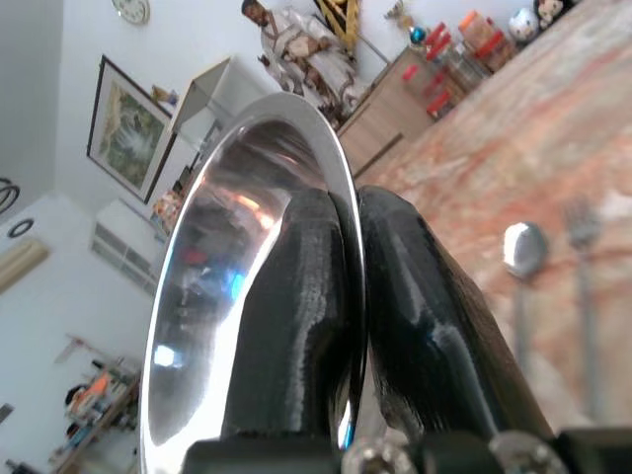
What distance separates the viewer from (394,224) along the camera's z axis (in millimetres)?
74

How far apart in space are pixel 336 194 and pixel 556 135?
441 mm

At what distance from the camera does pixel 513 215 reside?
0.390 m

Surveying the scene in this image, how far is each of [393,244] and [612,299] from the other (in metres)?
0.246

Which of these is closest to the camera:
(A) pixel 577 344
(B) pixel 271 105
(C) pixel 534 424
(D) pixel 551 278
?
(C) pixel 534 424

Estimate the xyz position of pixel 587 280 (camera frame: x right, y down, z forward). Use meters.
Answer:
(0.185, 0.032, 0.268)

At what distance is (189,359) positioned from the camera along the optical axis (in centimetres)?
20.8

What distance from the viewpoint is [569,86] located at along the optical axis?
493 mm

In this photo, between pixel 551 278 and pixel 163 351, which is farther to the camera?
pixel 551 278

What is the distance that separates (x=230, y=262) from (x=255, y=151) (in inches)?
2.65

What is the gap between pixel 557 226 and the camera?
0.330 metres

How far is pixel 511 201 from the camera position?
413 mm

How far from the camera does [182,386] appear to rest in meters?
0.202

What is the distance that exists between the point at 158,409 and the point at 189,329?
4.1cm

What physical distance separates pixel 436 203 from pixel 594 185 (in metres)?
0.250

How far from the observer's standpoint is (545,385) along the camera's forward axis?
24.0 centimetres

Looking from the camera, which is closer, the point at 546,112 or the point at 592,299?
the point at 592,299

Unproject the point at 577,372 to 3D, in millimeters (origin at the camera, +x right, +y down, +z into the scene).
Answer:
(153, 81, 230)

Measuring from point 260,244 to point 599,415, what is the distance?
0.644 feet

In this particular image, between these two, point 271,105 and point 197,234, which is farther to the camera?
point 197,234

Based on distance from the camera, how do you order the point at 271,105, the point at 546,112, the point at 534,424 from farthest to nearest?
1. the point at 546,112
2. the point at 271,105
3. the point at 534,424

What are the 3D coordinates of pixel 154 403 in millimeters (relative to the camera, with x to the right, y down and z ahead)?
(-79, 84, 196)

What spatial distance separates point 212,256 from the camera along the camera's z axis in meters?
0.211
